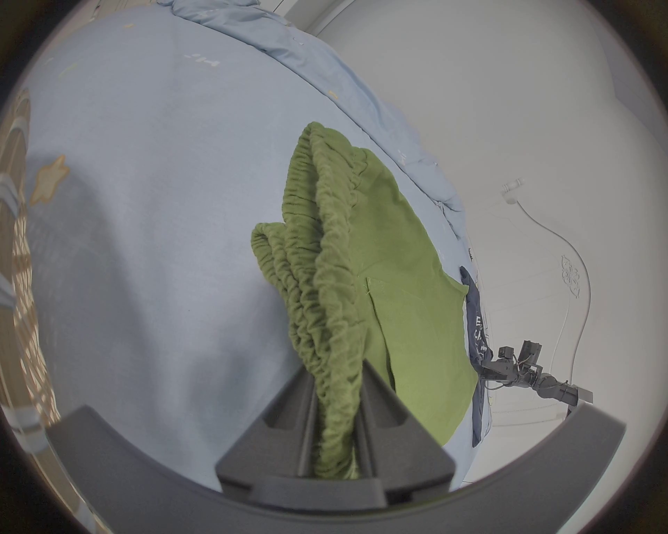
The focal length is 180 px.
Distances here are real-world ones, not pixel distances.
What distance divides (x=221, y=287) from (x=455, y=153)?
6.147 feet

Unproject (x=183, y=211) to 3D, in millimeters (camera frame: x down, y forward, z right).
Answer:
(-34, 86, -92)

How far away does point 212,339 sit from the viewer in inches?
3.19

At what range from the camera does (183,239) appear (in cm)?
8.4

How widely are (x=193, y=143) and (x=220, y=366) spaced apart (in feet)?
0.51

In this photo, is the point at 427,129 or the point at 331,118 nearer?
the point at 331,118

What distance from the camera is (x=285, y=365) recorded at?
0.10 m

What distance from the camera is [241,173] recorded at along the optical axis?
12.1cm

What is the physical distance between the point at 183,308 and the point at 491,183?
1669mm

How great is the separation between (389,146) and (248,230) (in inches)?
18.16

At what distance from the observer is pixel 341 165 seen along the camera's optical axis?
0.252 ft

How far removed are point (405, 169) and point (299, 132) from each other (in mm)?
376

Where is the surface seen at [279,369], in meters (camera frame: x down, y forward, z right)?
(0.063, 0.100, -0.034)

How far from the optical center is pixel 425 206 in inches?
19.42

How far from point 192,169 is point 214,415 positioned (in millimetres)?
153

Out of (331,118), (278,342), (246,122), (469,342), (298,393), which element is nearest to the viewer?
(298,393)

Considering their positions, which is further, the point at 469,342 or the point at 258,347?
the point at 469,342

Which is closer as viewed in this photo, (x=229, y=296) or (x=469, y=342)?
(x=229, y=296)

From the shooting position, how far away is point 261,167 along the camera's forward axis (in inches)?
5.32

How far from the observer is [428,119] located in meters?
1.02

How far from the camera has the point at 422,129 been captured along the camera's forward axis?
43.52 inches

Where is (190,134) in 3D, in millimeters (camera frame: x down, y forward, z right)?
(-103, 95, -112)

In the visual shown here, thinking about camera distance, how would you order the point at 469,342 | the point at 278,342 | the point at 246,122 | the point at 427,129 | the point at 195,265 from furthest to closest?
the point at 427,129
the point at 469,342
the point at 246,122
the point at 278,342
the point at 195,265
